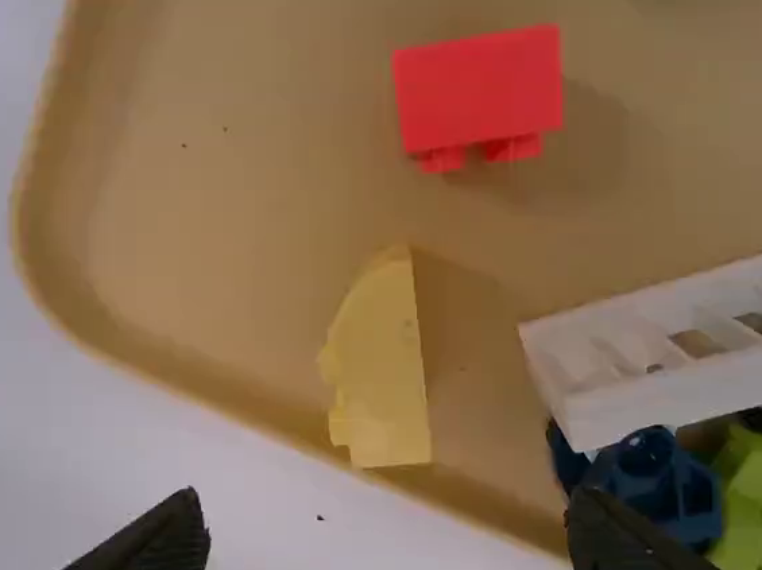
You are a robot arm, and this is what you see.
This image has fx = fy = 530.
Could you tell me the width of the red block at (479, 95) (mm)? 33 mm.
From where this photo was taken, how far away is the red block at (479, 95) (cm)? 10.6 cm.
